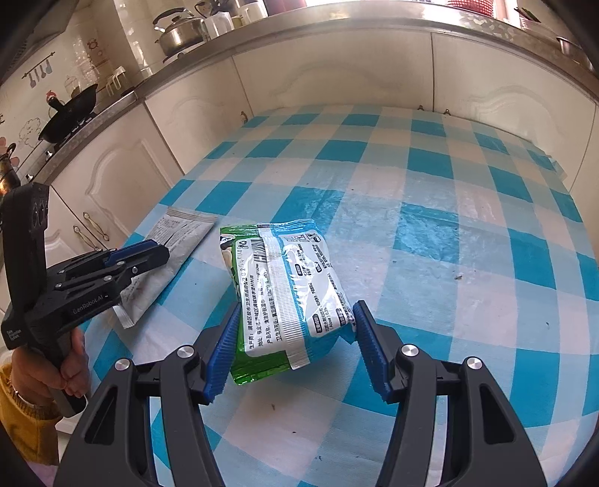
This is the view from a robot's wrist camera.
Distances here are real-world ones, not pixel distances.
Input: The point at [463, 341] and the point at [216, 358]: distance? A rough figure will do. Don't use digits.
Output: fourteen centimetres
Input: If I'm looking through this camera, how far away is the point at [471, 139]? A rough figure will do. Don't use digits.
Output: twenty-five centimetres
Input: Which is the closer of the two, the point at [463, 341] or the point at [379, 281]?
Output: the point at [463, 341]
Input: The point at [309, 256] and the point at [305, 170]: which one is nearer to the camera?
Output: the point at [309, 256]
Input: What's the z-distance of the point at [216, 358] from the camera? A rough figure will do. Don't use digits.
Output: seven centimetres
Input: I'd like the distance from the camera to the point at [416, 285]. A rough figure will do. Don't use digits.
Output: fourteen centimetres
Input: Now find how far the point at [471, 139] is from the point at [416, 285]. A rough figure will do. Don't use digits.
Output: twenty-eight centimetres
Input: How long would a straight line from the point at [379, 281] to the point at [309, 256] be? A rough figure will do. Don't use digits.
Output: five centimetres
